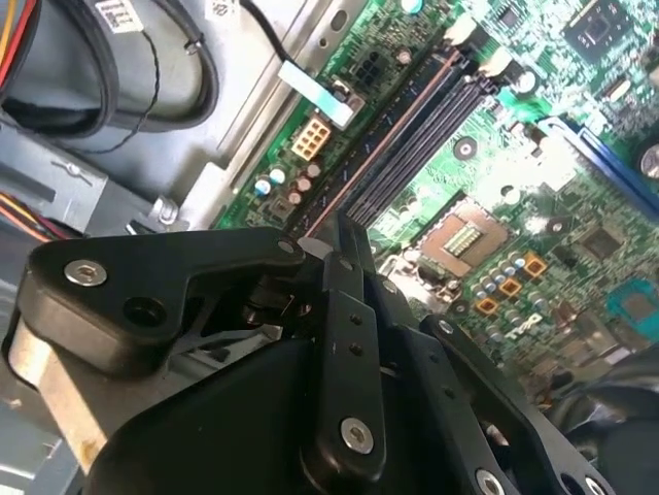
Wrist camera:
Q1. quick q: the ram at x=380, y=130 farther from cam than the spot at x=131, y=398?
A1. yep

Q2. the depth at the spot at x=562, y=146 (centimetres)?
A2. 20.3 cm

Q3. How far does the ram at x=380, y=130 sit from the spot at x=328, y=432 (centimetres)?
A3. 14.4 cm

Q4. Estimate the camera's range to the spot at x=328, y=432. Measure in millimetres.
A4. 60 mm

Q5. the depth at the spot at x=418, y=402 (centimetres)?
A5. 7.9 cm

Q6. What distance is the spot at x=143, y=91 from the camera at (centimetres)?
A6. 20.4 cm

